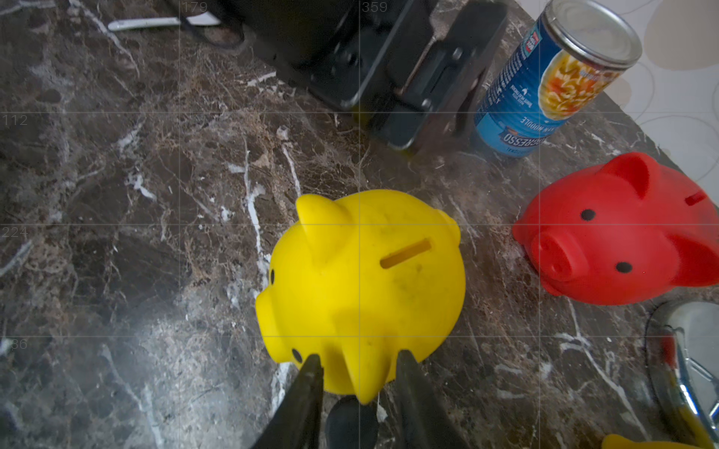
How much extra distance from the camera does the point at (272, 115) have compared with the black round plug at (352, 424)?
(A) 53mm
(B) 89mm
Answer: (B)
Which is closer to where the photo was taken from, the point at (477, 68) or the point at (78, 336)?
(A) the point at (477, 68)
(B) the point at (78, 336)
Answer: (A)
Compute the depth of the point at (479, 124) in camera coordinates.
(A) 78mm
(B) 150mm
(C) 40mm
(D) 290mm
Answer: (D)
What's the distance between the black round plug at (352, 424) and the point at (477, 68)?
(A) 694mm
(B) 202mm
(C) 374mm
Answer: (B)
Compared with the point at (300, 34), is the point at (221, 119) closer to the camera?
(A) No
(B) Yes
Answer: (A)
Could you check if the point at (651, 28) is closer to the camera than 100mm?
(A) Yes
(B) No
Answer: (B)
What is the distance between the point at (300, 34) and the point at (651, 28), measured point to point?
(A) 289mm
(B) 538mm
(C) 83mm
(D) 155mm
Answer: (B)
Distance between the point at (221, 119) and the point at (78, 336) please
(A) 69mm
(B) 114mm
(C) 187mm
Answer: (C)
